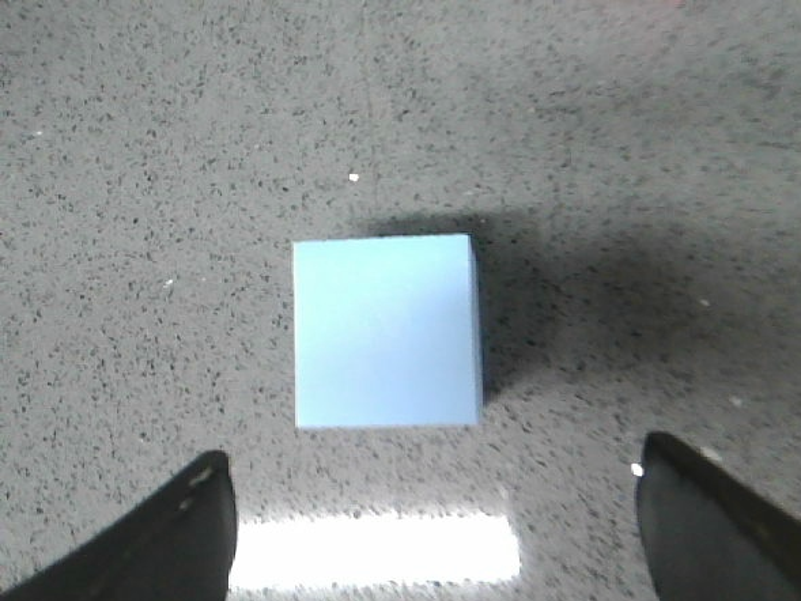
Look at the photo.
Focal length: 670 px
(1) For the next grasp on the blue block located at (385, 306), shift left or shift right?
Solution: Left.
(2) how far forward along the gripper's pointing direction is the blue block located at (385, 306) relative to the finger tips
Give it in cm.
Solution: 10.9 centimeters.
